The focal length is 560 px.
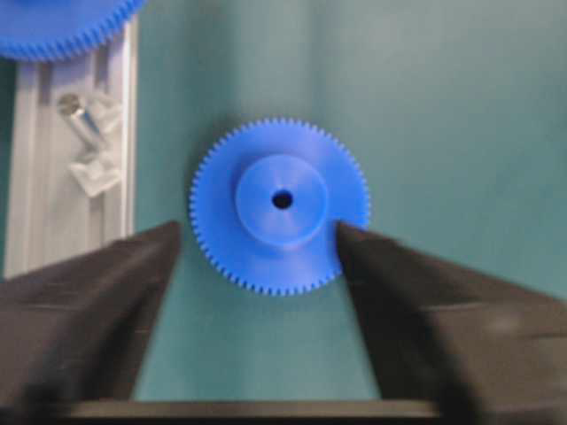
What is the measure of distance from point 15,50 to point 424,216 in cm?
24.8

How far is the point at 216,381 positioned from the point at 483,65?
25.5cm

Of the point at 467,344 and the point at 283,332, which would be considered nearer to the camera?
the point at 467,344

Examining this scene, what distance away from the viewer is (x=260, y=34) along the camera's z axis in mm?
361

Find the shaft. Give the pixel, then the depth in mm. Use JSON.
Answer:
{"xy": [73, 108], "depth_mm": 267}

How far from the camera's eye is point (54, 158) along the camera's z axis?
1.067ft

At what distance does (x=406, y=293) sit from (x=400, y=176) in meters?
0.249

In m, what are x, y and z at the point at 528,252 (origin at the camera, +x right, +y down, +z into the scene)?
(0.148, 0.026, 0.326)

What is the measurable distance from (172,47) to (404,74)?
0.493ft

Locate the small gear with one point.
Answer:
(281,206)

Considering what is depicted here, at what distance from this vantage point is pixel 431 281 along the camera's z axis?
0.107 metres

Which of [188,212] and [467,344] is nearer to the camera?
[467,344]

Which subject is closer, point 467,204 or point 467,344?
point 467,344

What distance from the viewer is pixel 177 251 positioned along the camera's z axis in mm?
169

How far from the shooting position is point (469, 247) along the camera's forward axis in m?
0.326

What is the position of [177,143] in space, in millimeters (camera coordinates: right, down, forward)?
(-59, -40, 347)

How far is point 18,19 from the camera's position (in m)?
0.304

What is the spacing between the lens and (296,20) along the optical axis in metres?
0.361

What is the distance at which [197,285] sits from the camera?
31.5cm
